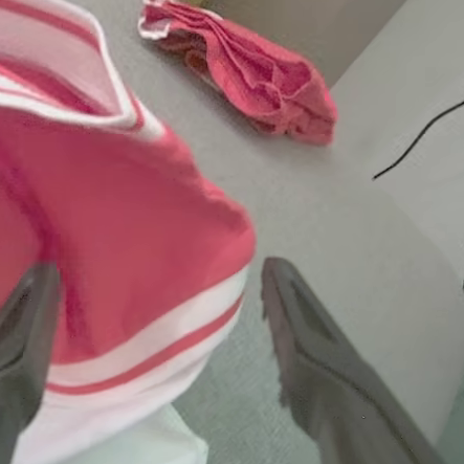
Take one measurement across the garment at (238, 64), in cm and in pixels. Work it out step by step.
Real size ≈ 5.1 cm
Endpoints: (224, 94), (255, 33)
Apparent size = √((255 - 224)² + (94 - 33)²) = 68 px
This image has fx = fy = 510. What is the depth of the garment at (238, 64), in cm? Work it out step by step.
Distance = focal length × real size / apparent size = 510 × 5.1 / 68 = 38.2 cm
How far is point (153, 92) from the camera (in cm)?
36.4
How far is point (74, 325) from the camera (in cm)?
15.0
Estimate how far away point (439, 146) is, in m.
0.928
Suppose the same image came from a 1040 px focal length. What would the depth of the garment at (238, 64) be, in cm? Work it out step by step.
Distance = focal length × real size / apparent size = 1040 × 5.1 / 68 = 78.0 cm
